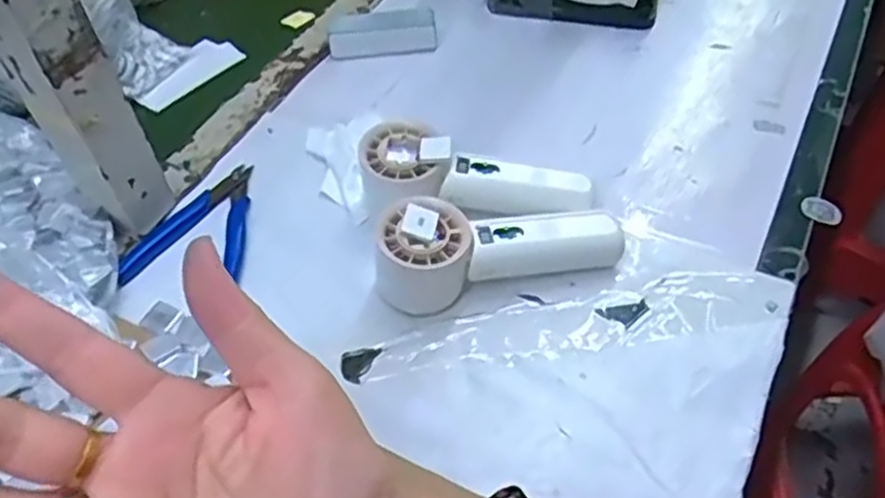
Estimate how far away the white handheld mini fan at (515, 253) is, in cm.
47.8
